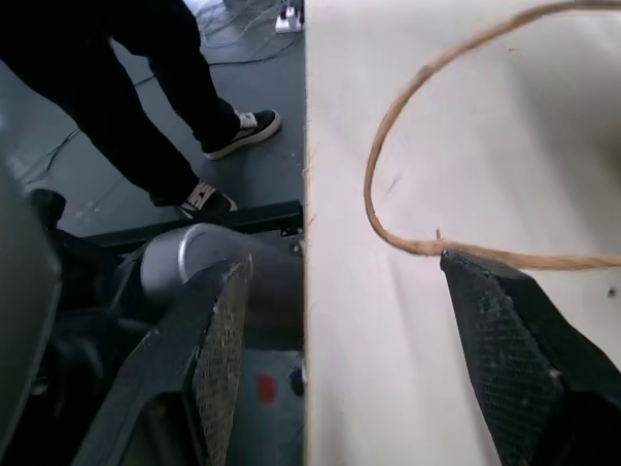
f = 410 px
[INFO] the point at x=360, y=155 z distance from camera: 9 in
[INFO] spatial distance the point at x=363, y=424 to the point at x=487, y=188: 5 in
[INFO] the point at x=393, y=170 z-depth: 8 in
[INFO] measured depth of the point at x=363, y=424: 6 in
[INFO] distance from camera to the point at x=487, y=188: 8 in
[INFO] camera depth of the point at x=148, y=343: 3 in
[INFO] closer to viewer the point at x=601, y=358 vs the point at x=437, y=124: the point at x=601, y=358
